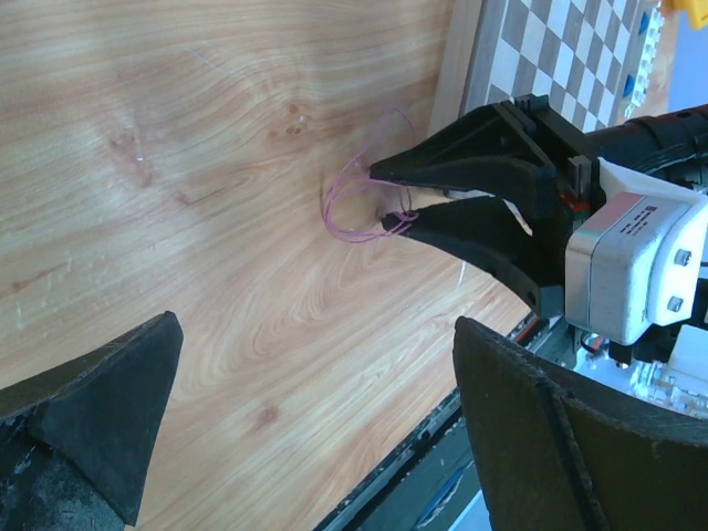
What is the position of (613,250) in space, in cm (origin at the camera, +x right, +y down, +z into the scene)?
(8.6, -0.5, 16.6)

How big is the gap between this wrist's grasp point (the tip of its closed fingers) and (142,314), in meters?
0.106

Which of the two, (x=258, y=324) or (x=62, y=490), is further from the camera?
(x=258, y=324)

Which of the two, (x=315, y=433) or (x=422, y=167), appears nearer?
(x=422, y=167)

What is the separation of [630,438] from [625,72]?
1.819 feet

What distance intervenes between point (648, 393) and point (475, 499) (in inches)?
24.13

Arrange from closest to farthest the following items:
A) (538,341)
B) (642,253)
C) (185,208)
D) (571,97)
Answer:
(642,253) < (185,208) < (571,97) < (538,341)

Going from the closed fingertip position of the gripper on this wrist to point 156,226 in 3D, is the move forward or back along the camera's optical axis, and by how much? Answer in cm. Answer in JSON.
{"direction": "forward", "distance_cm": 6.1}

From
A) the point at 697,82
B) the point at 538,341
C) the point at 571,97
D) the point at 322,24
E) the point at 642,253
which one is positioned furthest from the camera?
the point at 697,82

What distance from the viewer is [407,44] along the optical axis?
0.997 ft

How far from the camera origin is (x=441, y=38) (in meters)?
0.326

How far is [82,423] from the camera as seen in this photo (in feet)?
0.277

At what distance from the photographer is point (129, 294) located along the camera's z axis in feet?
0.677

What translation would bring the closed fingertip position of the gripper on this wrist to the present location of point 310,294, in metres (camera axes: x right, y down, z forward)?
(-0.014, -0.001, 0.139)

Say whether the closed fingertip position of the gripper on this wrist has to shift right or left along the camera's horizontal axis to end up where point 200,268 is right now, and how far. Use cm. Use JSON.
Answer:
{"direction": "left", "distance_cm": 6.3}

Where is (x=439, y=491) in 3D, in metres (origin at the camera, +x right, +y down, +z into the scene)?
(0.081, 0.217, 0.461)

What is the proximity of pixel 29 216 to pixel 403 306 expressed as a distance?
0.826 feet

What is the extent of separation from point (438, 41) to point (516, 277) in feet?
0.571

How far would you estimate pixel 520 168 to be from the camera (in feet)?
0.713

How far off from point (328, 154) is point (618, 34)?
373 millimetres

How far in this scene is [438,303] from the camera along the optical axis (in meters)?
0.394

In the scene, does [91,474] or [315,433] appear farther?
[315,433]

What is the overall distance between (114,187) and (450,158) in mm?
176

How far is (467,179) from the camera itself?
0.250 m

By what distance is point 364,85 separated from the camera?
0.930 feet

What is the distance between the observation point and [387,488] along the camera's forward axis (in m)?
0.403

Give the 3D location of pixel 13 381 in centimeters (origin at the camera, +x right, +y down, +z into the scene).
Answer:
(-13.5, 4.6, 17.8)
